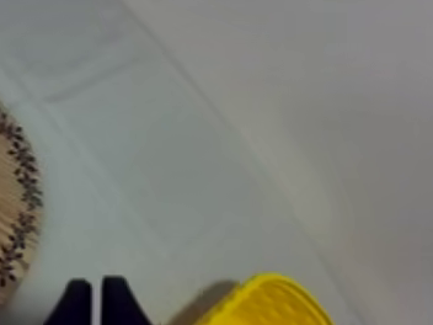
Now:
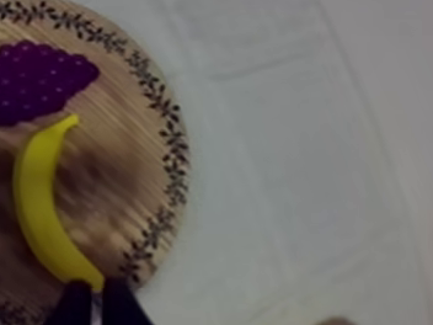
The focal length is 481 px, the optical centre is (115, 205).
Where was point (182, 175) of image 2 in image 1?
[35, 183]
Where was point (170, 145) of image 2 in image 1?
[19, 161]
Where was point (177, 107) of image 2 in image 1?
[20, 128]
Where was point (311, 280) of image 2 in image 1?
[183, 251]
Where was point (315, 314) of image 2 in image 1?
[196, 282]
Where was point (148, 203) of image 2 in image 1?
[9, 212]
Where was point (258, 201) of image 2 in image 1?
[112, 192]
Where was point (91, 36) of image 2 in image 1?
out of view
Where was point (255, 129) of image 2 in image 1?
[95, 134]
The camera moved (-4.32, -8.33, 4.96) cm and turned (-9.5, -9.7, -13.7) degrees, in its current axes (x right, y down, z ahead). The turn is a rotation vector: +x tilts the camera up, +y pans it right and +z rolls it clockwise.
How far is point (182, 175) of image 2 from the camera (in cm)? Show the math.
Same point in image 1: (35, 183)
Lens distortion: small
With the camera's turn undone = (35, 183) rotated by (9.5, 9.7, 13.7) degrees = (133, 94)
Parallax in y = 94 − 175 = -81 px
Pixels from centre = 94 − 205 = -111 px
Depth = (focal length × move down − pixels from centre × move ahead) / parallax = (481 × (-8.33) − (-111) × 4.96) / (-81) = (-4006.73 − (-550.56)) / (-81) = -3456.17 / (-81) = 42.7 cm
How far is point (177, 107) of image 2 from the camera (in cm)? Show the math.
Same point in image 1: (20, 128)
Lens distortion: small
With the camera's turn undone = (20, 128) rotated by (9.5, 9.7, 13.7) degrees = (131, 34)
Parallax in y = 34 − 107 = -73 px
Pixels from centre = 34 − 205 = -171 px
Depth = (focal length × move down − pixels from centre × move ahead) / parallax = (481 × (-8.33) − (-171) × 4.96) / (-73) = (-4006.73 − (-848.16)) / (-73) = -3158.57 / (-73) = 43.3 cm
